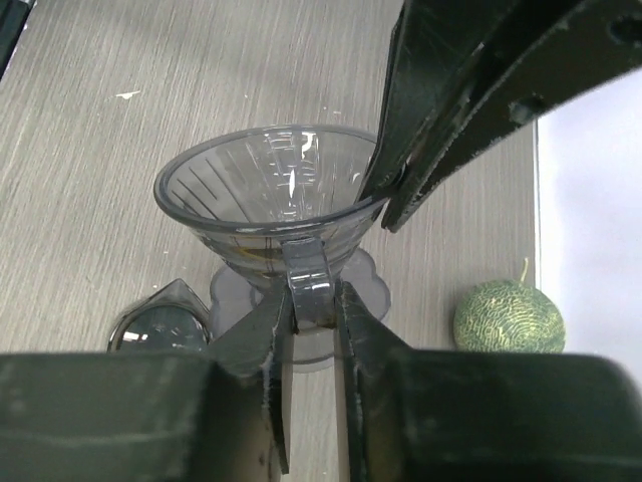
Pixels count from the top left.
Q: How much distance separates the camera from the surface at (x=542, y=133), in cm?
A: 68.7 cm.
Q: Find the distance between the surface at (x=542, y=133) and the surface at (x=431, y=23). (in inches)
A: 27.9 in.
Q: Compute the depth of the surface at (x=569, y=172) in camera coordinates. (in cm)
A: 62.6 cm.
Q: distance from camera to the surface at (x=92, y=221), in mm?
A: 364 mm.
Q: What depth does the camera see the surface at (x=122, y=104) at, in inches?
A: 15.6 in.
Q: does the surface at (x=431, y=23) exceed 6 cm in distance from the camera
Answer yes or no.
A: Yes.
